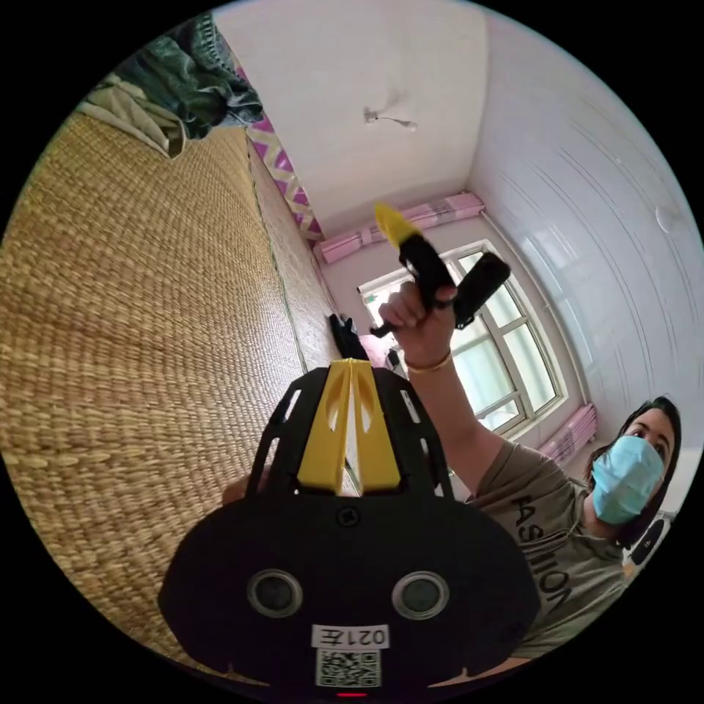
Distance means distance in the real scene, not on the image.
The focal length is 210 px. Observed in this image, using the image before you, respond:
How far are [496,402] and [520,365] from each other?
47.3 cm

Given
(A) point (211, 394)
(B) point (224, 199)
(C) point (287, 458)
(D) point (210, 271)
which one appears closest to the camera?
(C) point (287, 458)

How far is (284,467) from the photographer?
0.063m

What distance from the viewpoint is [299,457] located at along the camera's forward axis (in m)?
0.067

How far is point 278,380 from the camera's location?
0.667 ft

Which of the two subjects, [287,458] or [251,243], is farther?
[251,243]

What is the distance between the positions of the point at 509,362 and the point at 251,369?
2258 millimetres

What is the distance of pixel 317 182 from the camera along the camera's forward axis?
4.406 feet

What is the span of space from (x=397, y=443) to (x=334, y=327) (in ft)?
2.717

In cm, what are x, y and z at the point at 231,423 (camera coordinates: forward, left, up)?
(11.3, 7.8, -4.2)

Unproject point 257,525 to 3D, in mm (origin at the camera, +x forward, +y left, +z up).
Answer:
(41, 27, -46)

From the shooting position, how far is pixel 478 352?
1.804 m

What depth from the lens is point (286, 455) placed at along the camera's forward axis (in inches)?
2.63

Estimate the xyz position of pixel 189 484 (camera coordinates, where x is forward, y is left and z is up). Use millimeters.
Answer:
(64, 75, -58)

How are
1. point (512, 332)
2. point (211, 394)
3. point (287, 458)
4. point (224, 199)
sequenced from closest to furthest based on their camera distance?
point (287, 458) < point (211, 394) < point (224, 199) < point (512, 332)

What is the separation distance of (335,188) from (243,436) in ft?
6.683

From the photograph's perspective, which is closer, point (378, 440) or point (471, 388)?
point (378, 440)

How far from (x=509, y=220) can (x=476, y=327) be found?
1.251 meters

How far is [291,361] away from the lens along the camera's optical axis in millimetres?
262

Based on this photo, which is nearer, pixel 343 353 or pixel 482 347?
pixel 343 353

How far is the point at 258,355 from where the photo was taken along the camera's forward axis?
183 millimetres

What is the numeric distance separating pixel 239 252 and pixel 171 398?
208 millimetres

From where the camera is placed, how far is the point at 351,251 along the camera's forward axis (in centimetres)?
191.4
